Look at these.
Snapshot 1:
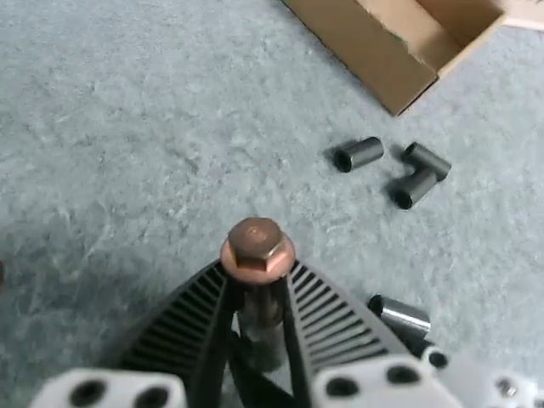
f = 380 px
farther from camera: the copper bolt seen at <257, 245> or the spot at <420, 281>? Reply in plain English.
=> Of the copper bolt seen at <257, 245> and the spot at <420, 281>, the more distant from the viewpoint is the spot at <420, 281>.
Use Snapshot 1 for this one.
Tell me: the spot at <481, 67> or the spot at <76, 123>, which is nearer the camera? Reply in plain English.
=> In the comparison between the spot at <481, 67> and the spot at <76, 123>, the closer to the camera is the spot at <76, 123>.
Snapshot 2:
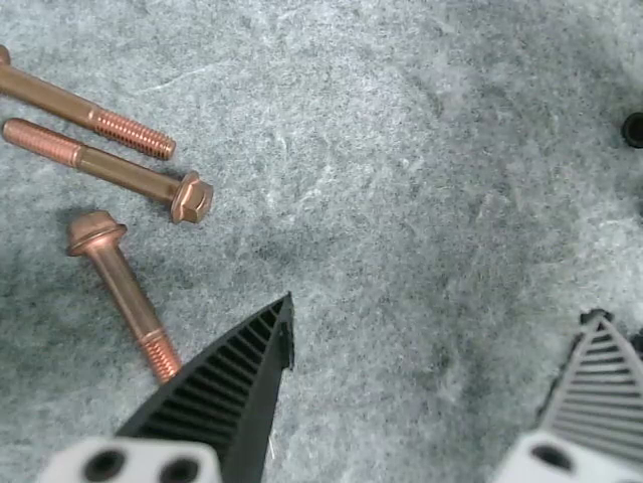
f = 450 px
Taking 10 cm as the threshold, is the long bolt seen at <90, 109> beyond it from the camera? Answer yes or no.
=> yes
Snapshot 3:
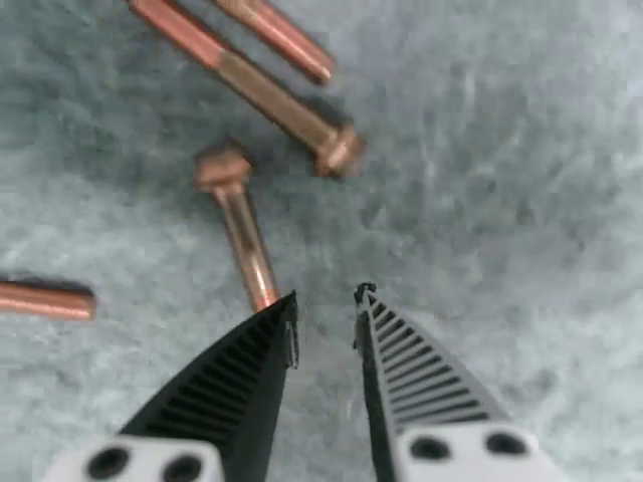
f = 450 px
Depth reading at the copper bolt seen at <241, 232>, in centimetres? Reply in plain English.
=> From the look of it, the copper bolt seen at <241, 232> is 14 cm from the camera.
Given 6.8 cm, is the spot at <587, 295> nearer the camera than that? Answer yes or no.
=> no
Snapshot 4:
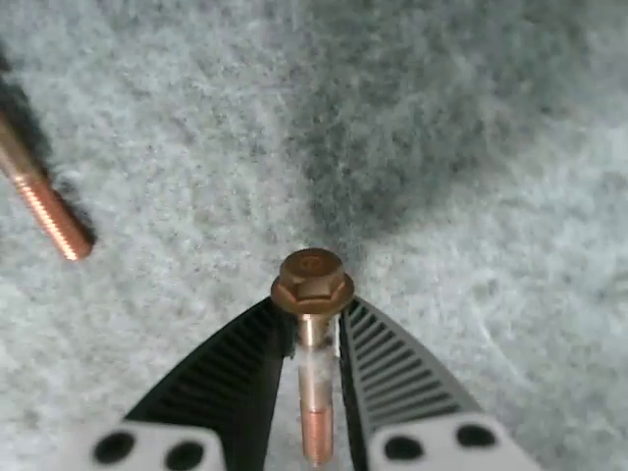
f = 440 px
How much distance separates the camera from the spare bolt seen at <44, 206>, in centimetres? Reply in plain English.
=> Seen from the camera, the spare bolt seen at <44, 206> lies at a depth of 13 cm.
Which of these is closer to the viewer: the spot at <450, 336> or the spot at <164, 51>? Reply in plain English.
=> When the spot at <450, 336> and the spot at <164, 51> are compared by distance to the camera, the closer is the spot at <164, 51>.
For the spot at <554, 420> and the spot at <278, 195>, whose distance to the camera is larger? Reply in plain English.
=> Of the spot at <554, 420> and the spot at <278, 195>, the more distant from the viewpoint is the spot at <554, 420>.
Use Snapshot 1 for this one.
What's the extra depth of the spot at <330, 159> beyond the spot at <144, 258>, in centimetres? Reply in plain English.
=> The distance from the camera to the spot at <330, 159> minus the distance to the spot at <144, 258> comes out to 7 cm.
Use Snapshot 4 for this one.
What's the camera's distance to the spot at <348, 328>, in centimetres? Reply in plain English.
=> The spot at <348, 328> lies at roughly 11 cm from the camera.
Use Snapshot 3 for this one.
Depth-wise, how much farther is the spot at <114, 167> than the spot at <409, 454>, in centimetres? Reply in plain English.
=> The distance from the camera to the spot at <114, 167> exceeds that to the spot at <409, 454> by 7 cm.
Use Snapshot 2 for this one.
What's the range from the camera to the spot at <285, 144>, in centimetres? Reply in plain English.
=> The distance between the lens and the spot at <285, 144> is 19 cm.
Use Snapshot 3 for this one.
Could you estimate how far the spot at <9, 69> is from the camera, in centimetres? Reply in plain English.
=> The distance from the camera to the spot at <9, 69> is 13 cm.
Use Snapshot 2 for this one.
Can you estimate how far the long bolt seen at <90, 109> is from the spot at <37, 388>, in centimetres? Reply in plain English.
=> Taking depth into account, the spot at <37, 388> and the long bolt seen at <90, 109> are 10 cm apart.
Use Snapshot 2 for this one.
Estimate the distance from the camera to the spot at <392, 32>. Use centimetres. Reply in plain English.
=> The spot at <392, 32> sits 21 cm from the camera.
